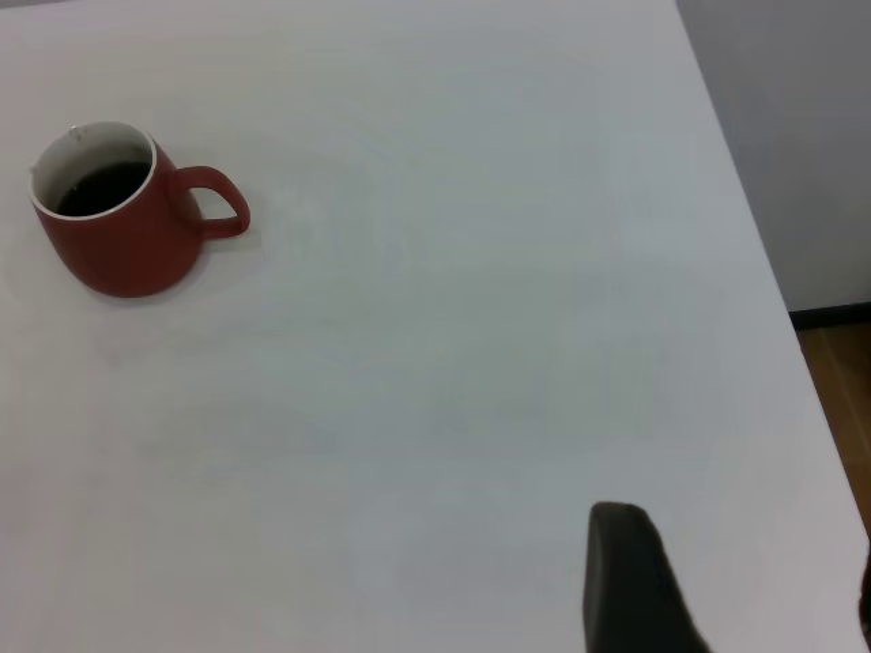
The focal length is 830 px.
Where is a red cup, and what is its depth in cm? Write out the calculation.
Position in the image: (131, 250)
Endpoints: (76, 126), (185, 272)
Span in pixels = √((185 − 76)² + (272 − 126)²) = 182 px
Real span ≈ 11.9 cm
Depth = focal length × real span ÷ span in pixels = 830 × 11.9 ÷ 182 = 54.3 cm
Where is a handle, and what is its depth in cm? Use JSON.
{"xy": [200, 176], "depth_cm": 54.7}
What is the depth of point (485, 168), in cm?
61.9
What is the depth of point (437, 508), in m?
0.492
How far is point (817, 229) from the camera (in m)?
1.253
